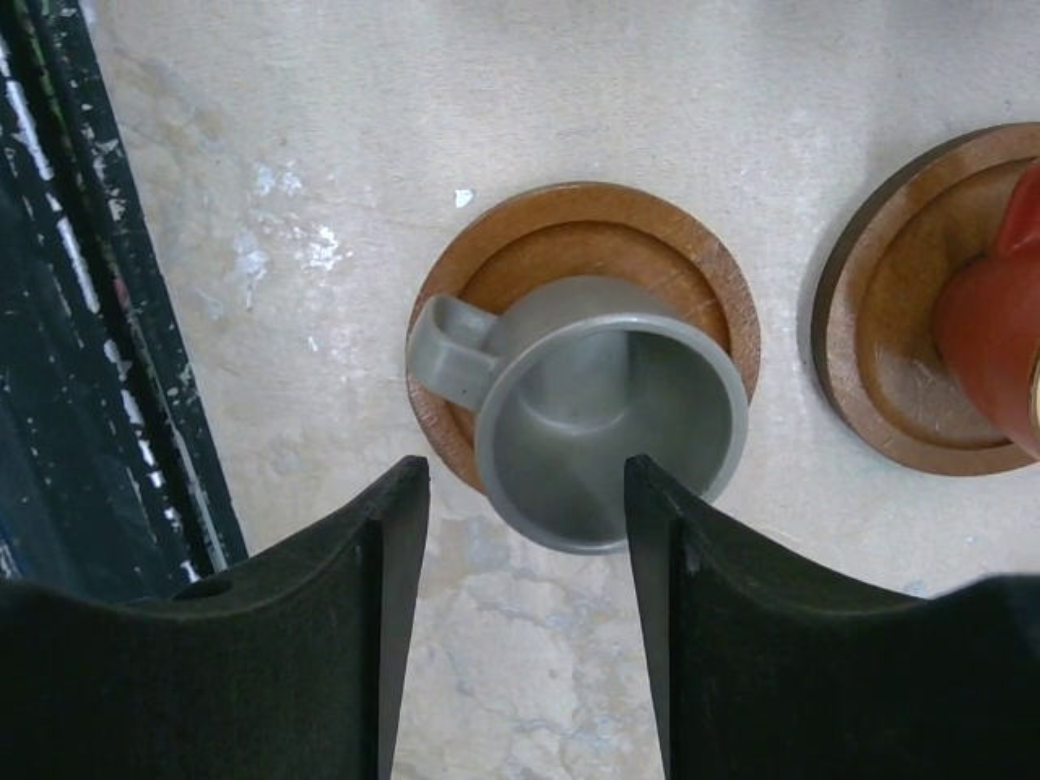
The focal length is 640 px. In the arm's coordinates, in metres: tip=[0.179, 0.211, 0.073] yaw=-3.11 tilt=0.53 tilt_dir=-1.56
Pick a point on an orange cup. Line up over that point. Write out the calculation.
Orange cup: pixel (987, 307)
Where the gripper would land: (525, 385)
Offset right in the image ≈ 0.120 m
Offset up in the image ≈ 0.031 m
Image right, in the arm's axes = (cos(yaw), sin(yaw)) = (cos(-3.11), sin(-3.11)) = (-1.000, -0.032)
Image up, in the arm's axes = (-sin(yaw), cos(yaw)) = (0.032, -1.000)
Move = offset right × image right + offset up × image up = 0.120 × (-1.000, -0.032) + 0.031 × (0.032, -1.000) = (-0.119, -0.035) m
Target = tip + move = (0.179, 0.211) + (-0.119, -0.035) = (0.060, 0.176) m
Length of the move = √((-0.119)² + (-0.035)²) = 0.124 m
Already lined up (within 0.02 m)? 0.124 ≥ 0.02, so no
